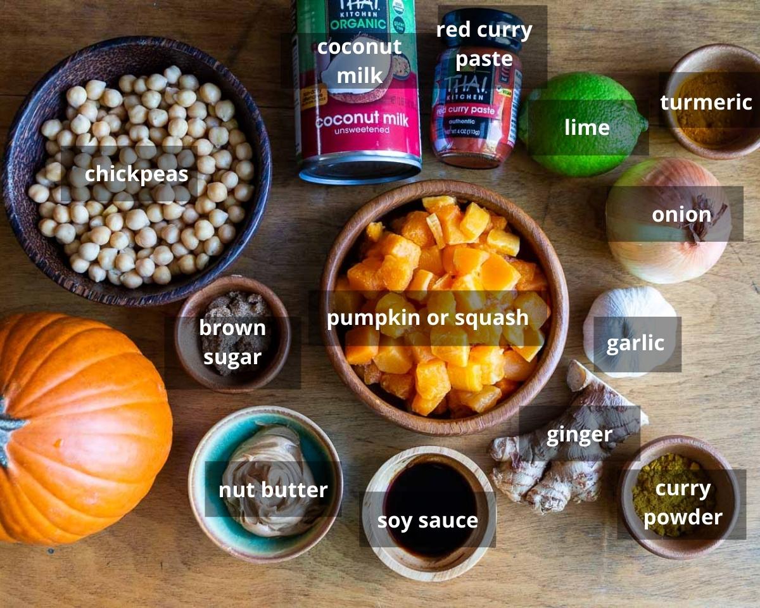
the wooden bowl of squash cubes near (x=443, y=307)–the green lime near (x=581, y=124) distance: 13.3 cm.
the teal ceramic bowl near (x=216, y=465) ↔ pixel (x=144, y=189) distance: 16.8 cm.
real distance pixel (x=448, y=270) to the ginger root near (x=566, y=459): 13.6 cm.
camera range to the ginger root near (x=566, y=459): 65.4 cm.
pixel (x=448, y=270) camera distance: 62.8 cm.
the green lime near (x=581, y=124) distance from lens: 63.1 cm.
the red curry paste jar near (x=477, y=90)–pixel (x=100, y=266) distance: 23.9 cm.
